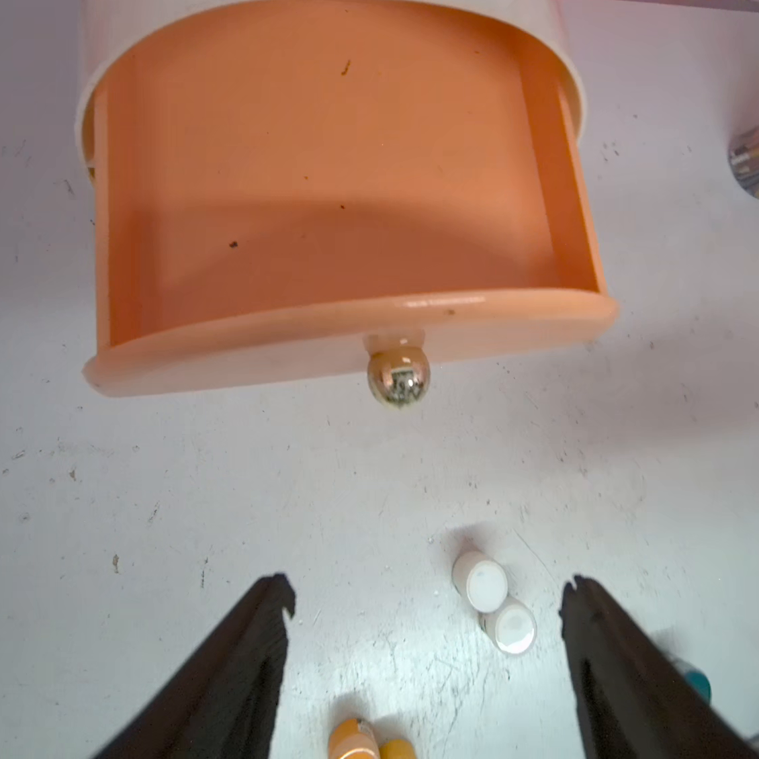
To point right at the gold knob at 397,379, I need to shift 8 mm to the left and 14 mm up.
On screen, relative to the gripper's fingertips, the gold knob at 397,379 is higher.
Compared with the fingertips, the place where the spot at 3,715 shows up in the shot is lower.
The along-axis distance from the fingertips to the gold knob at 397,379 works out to 62 mm.
